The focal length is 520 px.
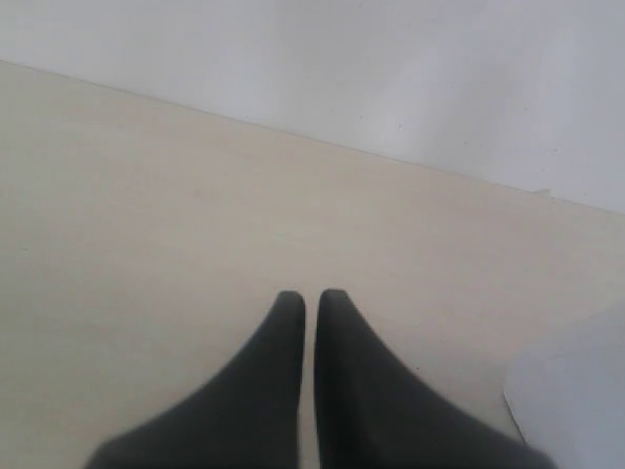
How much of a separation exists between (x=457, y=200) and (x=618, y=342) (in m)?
0.333

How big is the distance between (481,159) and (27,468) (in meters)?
0.626

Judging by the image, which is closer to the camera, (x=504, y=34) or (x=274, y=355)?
(x=274, y=355)

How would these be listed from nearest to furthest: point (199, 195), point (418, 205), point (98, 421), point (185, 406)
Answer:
point (185, 406)
point (98, 421)
point (199, 195)
point (418, 205)

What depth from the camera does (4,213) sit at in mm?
434

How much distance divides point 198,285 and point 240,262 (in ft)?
0.160

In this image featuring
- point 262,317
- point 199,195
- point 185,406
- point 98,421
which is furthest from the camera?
point 199,195

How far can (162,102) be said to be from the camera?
0.687 meters

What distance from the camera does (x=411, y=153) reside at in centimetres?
71.8

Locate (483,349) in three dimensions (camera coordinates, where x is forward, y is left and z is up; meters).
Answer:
(0.442, -0.144, -0.097)

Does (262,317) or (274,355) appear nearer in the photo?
(274,355)

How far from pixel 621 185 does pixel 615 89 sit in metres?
0.150

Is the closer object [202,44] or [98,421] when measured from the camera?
[98,421]

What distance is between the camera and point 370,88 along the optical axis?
2.177 ft

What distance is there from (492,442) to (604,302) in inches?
22.48

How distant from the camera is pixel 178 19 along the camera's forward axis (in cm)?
62.1

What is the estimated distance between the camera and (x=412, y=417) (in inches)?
2.65

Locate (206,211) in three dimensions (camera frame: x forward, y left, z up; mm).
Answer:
(506, 103, 22)

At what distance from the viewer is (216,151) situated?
610 mm

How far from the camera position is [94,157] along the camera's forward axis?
1.766 feet

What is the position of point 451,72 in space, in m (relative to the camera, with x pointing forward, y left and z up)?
(0.647, -0.176, 0.206)

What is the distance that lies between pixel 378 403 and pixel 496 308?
45.8 centimetres

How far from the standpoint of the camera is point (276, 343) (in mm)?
91
